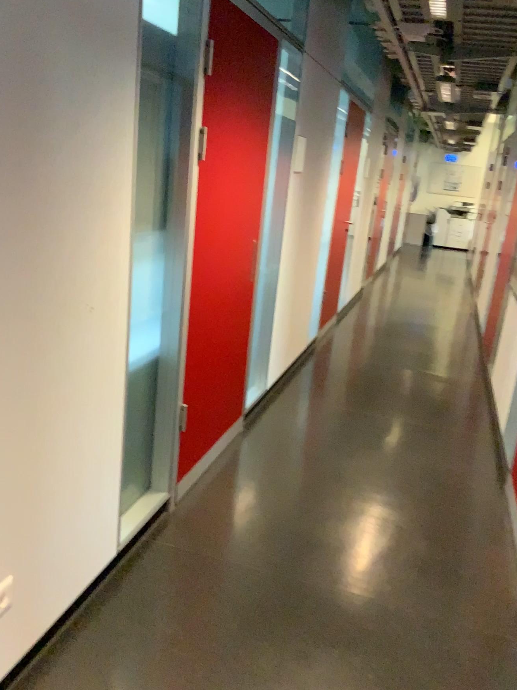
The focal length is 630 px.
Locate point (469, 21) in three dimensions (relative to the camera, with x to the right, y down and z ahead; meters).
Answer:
(1.06, -1.63, 3.18)

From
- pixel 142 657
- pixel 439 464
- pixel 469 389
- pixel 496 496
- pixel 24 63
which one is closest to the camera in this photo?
pixel 24 63

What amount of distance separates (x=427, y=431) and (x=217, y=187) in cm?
219

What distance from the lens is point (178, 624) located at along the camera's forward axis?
2.12m

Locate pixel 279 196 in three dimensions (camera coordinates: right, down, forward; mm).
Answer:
(126, -883, 3764)

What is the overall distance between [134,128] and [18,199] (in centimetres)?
62

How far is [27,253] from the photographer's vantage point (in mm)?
1526

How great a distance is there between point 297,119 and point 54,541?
2891 mm

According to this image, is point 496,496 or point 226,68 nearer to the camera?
point 226,68

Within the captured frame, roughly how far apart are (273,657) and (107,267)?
4.40ft

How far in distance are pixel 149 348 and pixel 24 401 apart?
3.15ft

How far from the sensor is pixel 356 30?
485 centimetres

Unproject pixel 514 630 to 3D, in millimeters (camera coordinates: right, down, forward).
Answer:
(921, 1028, 2261)

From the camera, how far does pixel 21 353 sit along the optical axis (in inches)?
61.9

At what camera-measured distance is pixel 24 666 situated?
185 cm

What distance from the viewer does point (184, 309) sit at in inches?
102

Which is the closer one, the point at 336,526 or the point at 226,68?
the point at 226,68

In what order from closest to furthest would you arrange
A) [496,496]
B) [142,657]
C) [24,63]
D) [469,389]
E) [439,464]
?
[24,63] < [142,657] < [496,496] < [439,464] < [469,389]

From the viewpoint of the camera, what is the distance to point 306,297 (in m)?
4.89

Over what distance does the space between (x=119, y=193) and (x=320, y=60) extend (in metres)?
2.75

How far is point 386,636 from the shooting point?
7.12 feet

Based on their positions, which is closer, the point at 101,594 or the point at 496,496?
the point at 101,594

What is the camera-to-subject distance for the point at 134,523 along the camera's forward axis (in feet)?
8.35
